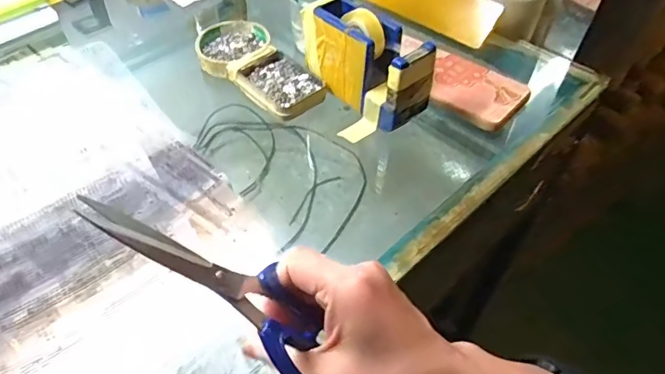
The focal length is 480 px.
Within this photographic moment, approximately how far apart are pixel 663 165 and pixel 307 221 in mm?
1102

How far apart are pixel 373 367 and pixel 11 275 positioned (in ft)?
0.971

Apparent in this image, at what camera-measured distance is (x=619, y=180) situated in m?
1.423

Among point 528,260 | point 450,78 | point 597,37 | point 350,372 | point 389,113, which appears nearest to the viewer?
point 350,372

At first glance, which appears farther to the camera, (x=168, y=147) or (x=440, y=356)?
(x=168, y=147)

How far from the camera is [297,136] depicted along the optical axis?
704 millimetres

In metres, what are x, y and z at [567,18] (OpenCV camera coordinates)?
(0.249, -0.180, 0.548)

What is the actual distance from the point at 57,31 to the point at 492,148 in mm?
613

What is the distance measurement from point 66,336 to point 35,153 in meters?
0.214

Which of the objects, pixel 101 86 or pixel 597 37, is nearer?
pixel 101 86

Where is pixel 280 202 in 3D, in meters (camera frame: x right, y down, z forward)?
(-0.072, 0.022, 0.653)

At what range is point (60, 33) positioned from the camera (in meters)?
0.636

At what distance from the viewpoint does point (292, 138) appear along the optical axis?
70.3cm

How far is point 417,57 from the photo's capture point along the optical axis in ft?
1.375

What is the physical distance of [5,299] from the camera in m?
0.342

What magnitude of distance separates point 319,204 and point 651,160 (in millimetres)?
1060

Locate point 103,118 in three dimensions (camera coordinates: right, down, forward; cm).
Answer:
(-24.2, -7.2, 48.8)

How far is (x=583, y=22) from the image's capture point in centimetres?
54.2

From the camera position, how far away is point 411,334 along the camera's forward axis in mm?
251

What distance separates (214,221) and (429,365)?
0.220m

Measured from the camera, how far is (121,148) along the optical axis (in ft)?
1.488

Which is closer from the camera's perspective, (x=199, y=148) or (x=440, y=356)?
(x=440, y=356)

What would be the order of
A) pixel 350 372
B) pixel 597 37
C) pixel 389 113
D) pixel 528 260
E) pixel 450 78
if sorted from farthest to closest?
pixel 528 260 → pixel 597 37 → pixel 450 78 → pixel 389 113 → pixel 350 372
